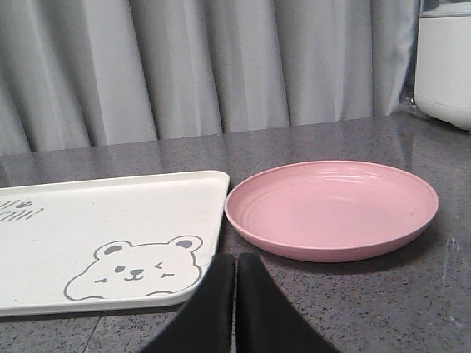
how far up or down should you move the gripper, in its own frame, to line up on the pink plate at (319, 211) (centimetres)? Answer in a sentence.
The TCP, moving up or down in the gripper's own frame to center on the pink plate at (319, 211), needs to go 10.9 centimetres down.
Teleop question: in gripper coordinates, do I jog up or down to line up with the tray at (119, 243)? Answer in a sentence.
In the gripper's own frame, pointing straight at the tray at (119, 243) requires the gripper to move down.
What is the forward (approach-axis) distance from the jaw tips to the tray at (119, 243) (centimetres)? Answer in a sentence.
Along where the gripper points, the separation between its tips and the tray at (119, 243) is 26.3 centimetres.
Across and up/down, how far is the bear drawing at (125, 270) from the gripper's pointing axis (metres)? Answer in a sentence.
The alignment correction needed for the bear drawing at (125, 270) in the tool frame is 0.097 metres left and 0.133 metres down.
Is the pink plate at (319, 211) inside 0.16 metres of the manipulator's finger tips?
No.
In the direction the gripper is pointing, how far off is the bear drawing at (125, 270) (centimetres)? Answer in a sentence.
The forward offset of the bear drawing at (125, 270) from the gripper's fingertips along the gripper's axis is 21.1 centimetres.
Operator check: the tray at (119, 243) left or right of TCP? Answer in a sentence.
Relative to the gripper, the tray at (119, 243) is on the left.
